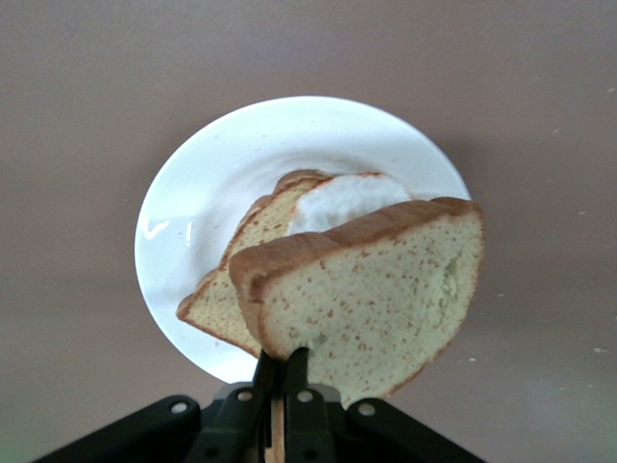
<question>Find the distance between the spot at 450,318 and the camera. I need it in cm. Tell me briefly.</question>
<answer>Close to 20.1 centimetres.</answer>
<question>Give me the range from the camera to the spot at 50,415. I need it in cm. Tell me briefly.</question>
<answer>Somewhere near 33.2 centimetres.</answer>
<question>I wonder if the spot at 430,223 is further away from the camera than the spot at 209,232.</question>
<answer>No</answer>
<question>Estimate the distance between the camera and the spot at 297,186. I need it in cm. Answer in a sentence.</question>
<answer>It's roughly 23.2 centimetres from the lens.</answer>
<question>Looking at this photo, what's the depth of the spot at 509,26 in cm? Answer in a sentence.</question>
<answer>It's roughly 21.9 centimetres from the lens.</answer>
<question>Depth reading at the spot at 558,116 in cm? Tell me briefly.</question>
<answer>Around 24.1 centimetres.</answer>
